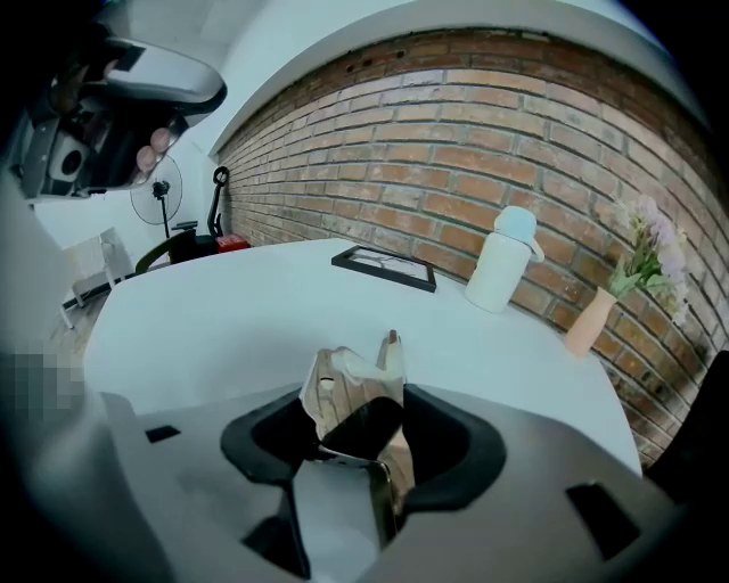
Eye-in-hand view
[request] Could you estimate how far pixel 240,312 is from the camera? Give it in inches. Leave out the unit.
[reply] 6.7
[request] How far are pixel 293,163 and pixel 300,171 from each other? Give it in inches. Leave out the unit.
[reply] 3.0
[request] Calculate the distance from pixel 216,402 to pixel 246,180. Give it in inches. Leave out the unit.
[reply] 56.5
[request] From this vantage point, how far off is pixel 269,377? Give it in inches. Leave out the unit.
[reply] 4.6
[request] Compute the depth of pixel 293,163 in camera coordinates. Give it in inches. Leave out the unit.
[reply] 23.8
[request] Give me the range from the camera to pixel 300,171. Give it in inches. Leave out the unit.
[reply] 23.3
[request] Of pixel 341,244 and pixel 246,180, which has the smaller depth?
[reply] pixel 341,244
